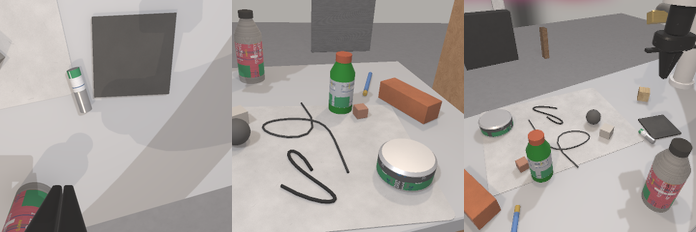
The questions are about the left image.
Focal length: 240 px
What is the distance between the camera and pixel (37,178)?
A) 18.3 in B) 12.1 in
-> B
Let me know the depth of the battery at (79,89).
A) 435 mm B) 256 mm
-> B
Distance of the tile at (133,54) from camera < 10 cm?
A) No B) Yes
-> A
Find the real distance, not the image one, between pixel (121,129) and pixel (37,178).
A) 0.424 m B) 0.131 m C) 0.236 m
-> B
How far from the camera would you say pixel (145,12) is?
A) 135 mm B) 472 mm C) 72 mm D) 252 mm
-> D
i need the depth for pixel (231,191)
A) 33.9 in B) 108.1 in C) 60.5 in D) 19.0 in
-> C
